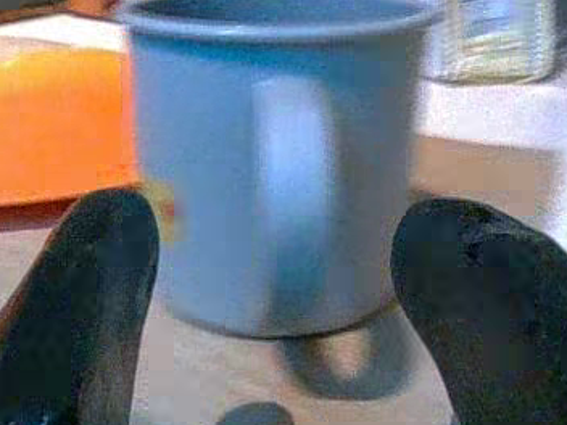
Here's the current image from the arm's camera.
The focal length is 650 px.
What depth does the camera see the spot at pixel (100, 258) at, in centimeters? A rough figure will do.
Depth: 8 cm.

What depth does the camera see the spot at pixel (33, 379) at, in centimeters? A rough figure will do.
Roughly 6 cm.

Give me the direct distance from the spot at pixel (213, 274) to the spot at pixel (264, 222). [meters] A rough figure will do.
~0.02 m

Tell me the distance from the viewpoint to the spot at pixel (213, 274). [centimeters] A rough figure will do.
Around 15 cm.

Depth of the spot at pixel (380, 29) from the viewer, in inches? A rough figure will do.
The camera is 6 in from the spot at pixel (380, 29).

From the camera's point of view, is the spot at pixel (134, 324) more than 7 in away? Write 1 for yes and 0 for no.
0

